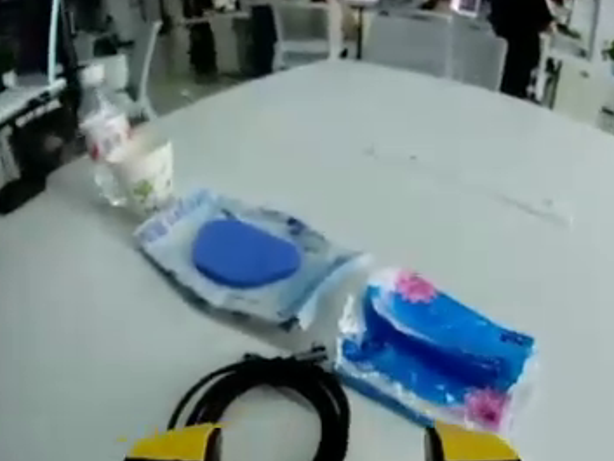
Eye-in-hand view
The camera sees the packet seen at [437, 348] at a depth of 0.228m.
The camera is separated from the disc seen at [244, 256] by 0.329m.
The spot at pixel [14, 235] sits 0.395m from the camera.
